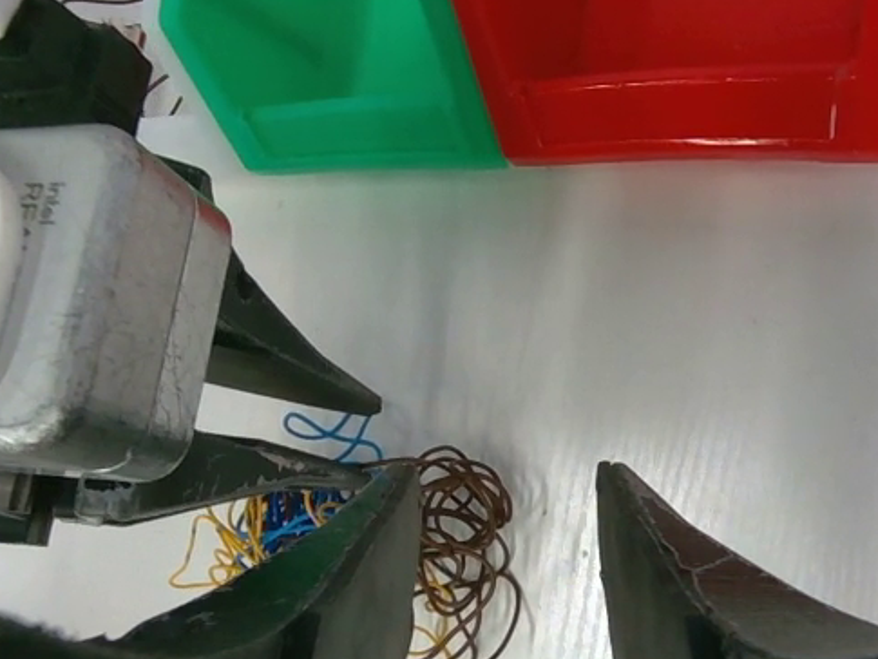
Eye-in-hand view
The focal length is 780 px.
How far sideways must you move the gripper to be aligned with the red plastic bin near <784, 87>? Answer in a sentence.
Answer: The left-right offset of the red plastic bin near <784, 87> with respect to the end effector is 0.076 m right.
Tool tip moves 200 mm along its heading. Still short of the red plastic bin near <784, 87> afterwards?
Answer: Nope.
